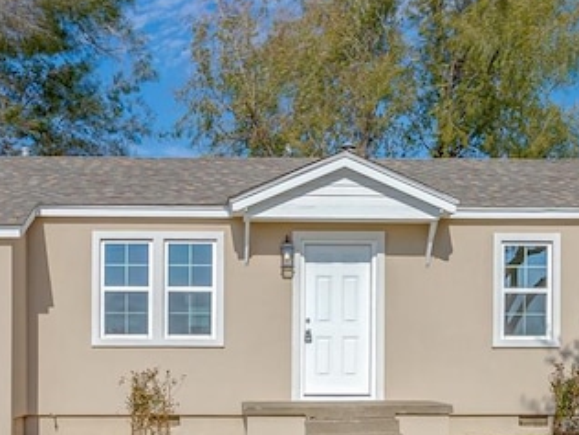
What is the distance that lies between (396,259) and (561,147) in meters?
15.8

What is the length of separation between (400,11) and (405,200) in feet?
54.7

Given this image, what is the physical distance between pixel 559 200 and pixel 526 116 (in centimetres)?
1429

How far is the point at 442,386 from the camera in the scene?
1164 centimetres

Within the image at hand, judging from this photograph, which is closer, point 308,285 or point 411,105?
point 308,285

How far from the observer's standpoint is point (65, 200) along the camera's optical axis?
11106 millimetres

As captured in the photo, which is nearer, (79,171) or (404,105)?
(79,171)

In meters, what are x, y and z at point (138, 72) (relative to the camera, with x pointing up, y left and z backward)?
(4.53, 4.77, -25.97)

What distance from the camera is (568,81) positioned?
2618cm

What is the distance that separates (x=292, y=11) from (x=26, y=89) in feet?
27.9

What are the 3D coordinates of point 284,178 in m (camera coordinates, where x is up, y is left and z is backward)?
(0.50, 0.08, -11.01)

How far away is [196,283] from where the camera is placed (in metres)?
11.3

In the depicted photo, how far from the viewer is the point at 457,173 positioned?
13.8 metres

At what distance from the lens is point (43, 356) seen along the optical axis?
10851 millimetres

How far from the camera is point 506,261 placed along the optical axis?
11992 mm

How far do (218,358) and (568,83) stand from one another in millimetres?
18568

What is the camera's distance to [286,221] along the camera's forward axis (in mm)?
11288

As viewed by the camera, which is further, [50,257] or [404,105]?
[404,105]

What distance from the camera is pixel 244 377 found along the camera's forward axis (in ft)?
36.8

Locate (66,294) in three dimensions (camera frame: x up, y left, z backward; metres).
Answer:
(-1.05, 3.05, -10.99)

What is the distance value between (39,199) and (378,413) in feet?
17.8
